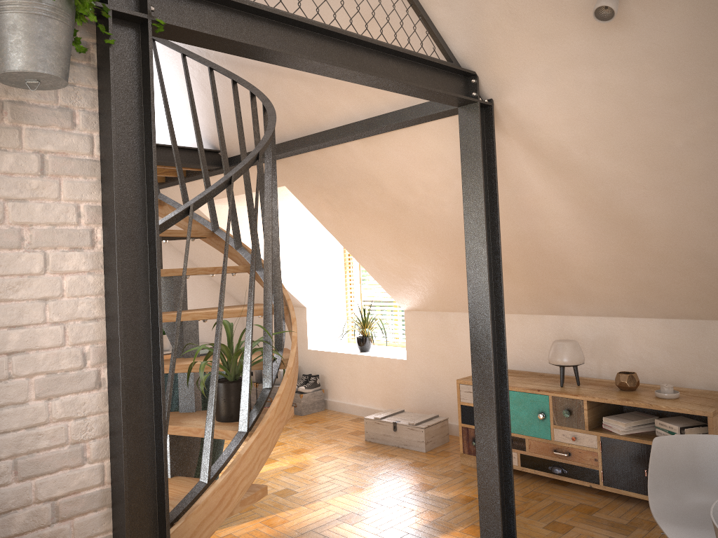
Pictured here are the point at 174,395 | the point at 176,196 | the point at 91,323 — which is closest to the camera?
the point at 91,323

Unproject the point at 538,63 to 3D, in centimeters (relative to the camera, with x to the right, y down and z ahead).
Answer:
(86, -86, 298)

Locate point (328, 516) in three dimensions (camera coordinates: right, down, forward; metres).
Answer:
(-0.19, 1.69, 3.82)

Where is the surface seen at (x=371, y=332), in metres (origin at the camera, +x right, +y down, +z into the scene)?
(0.12, 0.91, 6.30)

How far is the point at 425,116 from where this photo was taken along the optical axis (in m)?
3.47

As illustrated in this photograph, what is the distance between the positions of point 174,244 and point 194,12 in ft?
17.3

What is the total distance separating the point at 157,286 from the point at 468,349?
3835mm

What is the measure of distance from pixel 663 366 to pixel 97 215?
12.4 ft

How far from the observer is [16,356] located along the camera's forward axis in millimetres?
1727

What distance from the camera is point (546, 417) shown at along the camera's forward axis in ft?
13.7

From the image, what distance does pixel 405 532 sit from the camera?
3545 mm

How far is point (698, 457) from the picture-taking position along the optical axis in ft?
7.42

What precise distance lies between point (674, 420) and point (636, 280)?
2.86ft

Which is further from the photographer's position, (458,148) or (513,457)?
(513,457)

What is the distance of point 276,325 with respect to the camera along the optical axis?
9.72ft

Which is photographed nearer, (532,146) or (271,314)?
(271,314)

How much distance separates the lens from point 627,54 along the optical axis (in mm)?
2740

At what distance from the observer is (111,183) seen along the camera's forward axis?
6.10 feet

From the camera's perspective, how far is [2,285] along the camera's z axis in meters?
1.71

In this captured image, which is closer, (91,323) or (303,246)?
(91,323)

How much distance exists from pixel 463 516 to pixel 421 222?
6.47 ft

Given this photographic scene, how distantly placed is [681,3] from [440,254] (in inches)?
103

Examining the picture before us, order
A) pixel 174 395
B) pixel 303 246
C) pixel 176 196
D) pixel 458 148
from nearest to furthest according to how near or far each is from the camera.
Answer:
pixel 458 148
pixel 174 395
pixel 176 196
pixel 303 246
